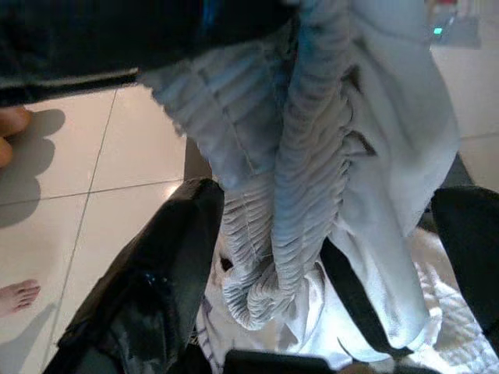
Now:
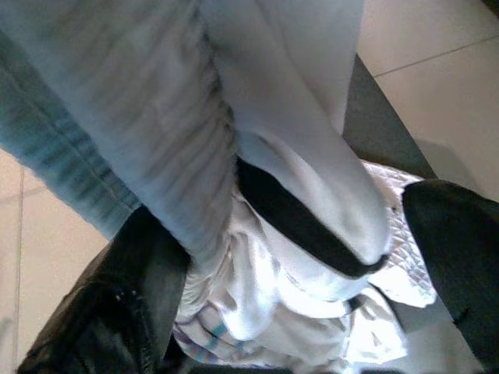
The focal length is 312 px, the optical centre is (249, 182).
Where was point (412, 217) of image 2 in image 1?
on the gripper
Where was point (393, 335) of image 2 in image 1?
out of view
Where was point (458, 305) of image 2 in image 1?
on the gripper
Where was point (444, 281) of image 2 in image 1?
on the gripper
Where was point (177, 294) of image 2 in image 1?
on the gripper
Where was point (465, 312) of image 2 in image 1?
on the gripper
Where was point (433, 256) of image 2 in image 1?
on the gripper
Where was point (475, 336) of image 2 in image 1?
on the gripper
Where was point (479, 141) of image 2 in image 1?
out of view
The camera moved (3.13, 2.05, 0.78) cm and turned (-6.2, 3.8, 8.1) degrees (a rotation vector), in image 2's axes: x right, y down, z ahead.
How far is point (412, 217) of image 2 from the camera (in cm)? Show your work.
Same point in image 1: it moves with the camera, so can't triangulate
Depth ≈ 9.8 cm
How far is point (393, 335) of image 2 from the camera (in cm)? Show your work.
Same point in image 1: out of view, so can't triangulate
Depth ≈ 32.2 cm
